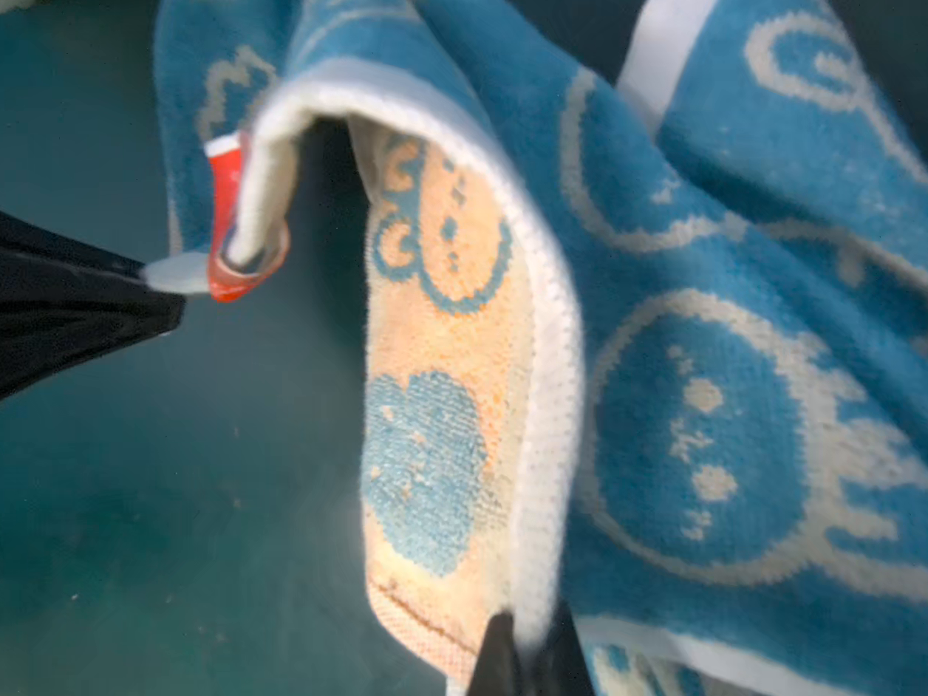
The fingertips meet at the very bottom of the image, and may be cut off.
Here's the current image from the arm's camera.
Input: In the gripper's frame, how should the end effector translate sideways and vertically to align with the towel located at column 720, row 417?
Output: right 1.7 inches, up 1.3 inches
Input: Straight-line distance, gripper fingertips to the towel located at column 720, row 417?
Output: 2.4 inches
